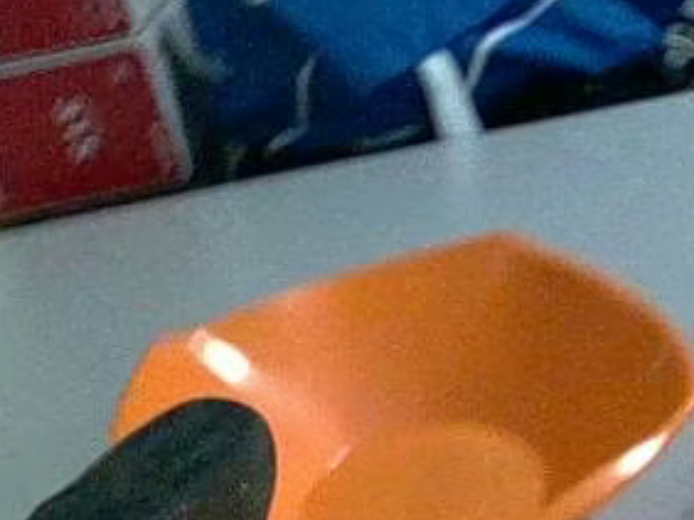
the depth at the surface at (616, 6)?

75.3 cm.

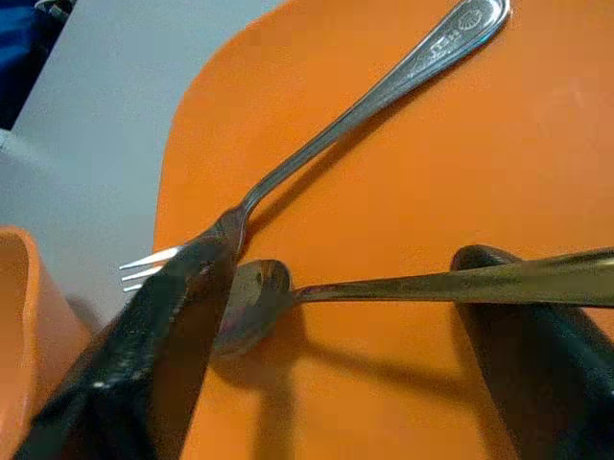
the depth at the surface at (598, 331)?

6.3 cm.

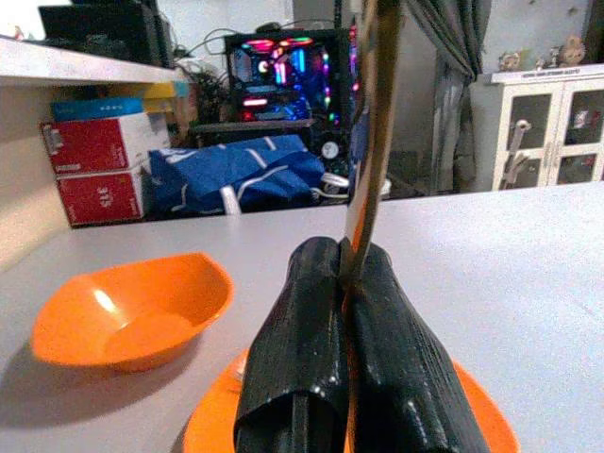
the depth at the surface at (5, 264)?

60.3 cm.

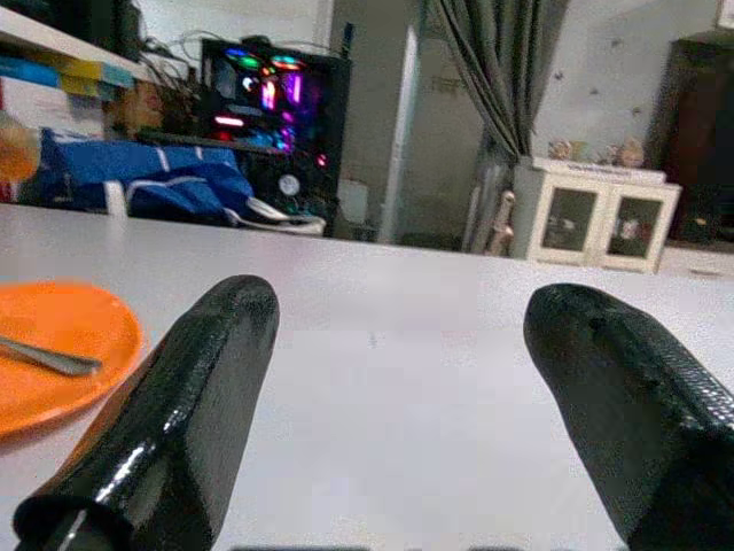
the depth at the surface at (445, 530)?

21.5 cm.

